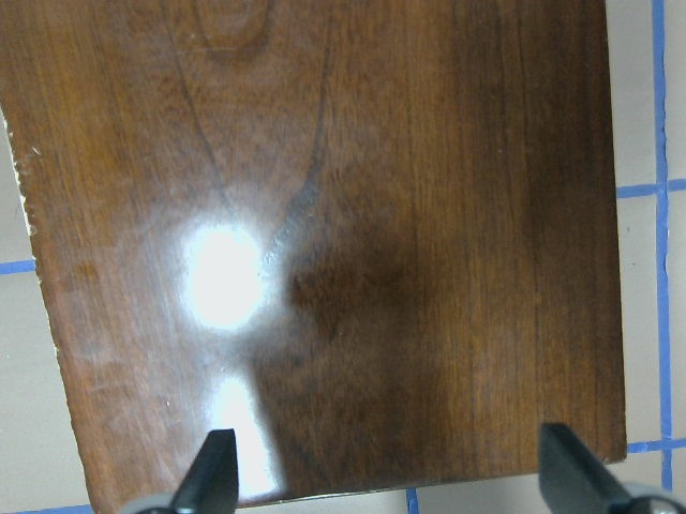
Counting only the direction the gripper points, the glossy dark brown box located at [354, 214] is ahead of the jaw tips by 6.4 cm.
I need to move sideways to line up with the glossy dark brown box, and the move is 0.9 cm left.
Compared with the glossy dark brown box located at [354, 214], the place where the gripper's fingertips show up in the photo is lower.
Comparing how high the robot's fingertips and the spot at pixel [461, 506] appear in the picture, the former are higher.
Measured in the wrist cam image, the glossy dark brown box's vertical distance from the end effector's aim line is 7.0 cm up.
